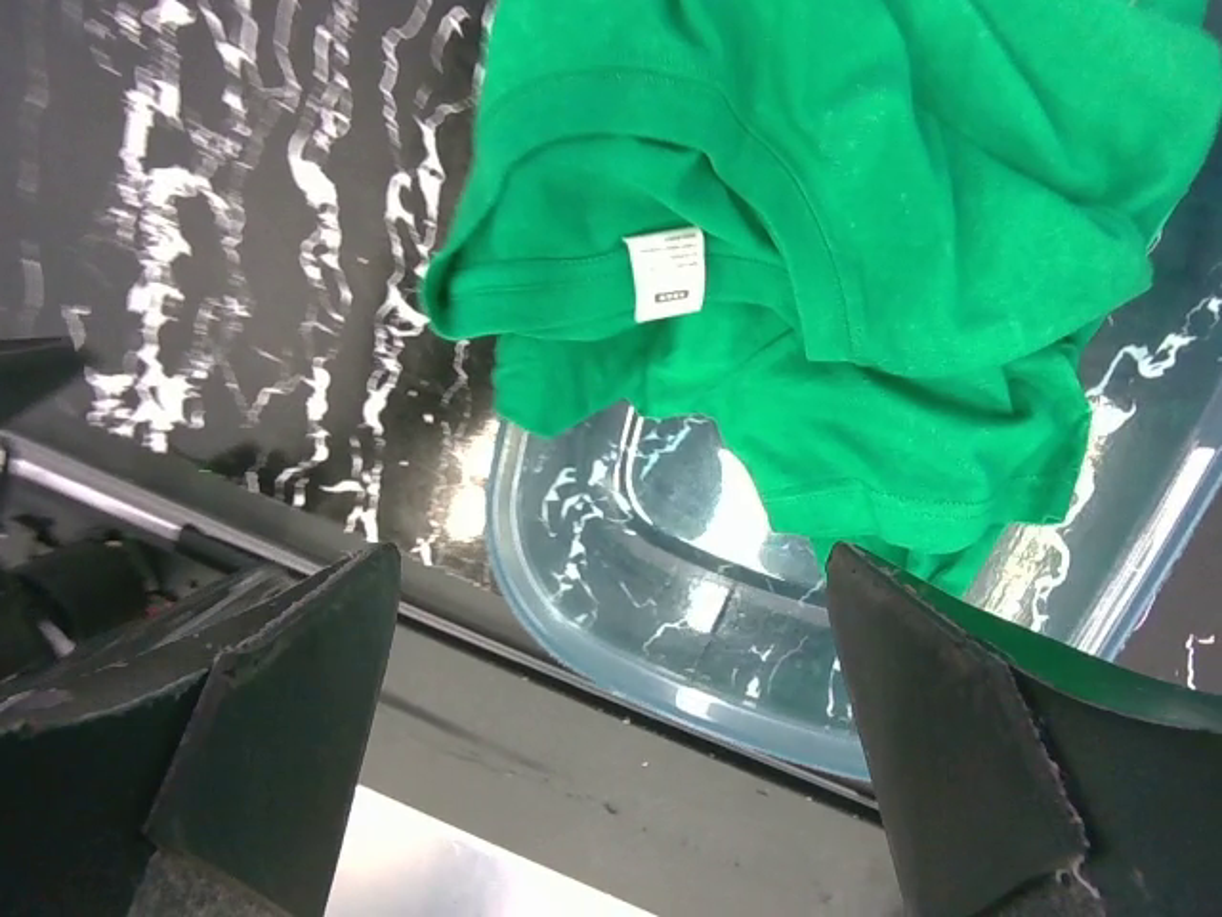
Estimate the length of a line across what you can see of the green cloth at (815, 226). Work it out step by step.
Physical size ~ 23.2 cm
Opposite edges: (477, 136), (1115, 306)
Size in the image = sqrt((1115 - 477)**2 + (306 - 136)**2) = 660 px
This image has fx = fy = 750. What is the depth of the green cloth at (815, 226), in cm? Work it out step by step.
Distance = focal length * physical size / size in the image = 750 * 23.2 / 660 = 26.4 cm
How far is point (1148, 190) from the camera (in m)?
0.260
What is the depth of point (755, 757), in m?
0.419
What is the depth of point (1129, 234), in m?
0.259
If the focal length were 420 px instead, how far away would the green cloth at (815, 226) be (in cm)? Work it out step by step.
Distance = focal length * physical size / size in the image = 420 * 23.2 / 660 = 14.8 cm
